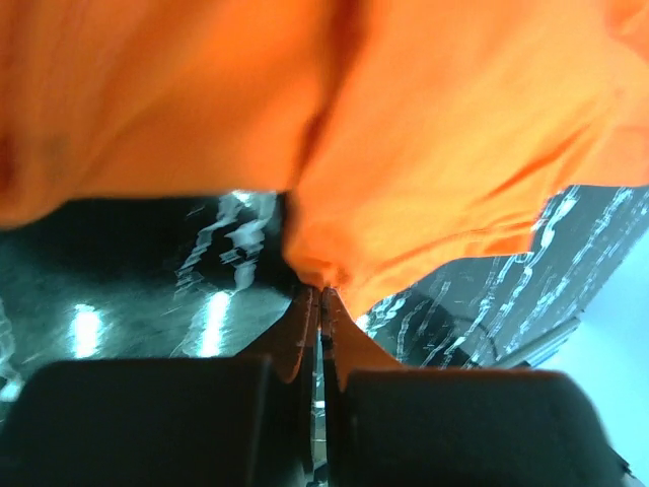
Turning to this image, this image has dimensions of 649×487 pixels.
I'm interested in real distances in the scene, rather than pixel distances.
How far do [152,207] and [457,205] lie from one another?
121 millimetres

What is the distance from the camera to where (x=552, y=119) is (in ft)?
0.514

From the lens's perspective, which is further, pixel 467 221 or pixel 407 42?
pixel 467 221

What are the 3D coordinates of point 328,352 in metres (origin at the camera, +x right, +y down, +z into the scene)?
(0.000, 0.023, 0.088)

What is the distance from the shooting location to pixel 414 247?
17.5 cm

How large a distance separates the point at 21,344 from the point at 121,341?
2.4 cm

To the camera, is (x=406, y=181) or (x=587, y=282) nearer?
(x=406, y=181)

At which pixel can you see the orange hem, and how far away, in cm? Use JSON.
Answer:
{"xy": [335, 272], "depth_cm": 14.5}

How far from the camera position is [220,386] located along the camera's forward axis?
3.2cm

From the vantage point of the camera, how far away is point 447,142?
13.3 centimetres

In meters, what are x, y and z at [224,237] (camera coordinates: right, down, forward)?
(-0.030, -0.003, 0.116)

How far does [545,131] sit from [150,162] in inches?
5.88

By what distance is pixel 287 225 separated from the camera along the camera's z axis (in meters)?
0.126

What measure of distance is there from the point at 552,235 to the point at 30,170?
0.331 metres

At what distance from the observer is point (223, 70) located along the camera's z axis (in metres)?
0.085

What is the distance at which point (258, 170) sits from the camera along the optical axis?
0.333ft

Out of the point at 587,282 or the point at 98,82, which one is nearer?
the point at 98,82

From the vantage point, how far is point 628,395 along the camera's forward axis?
65.4cm
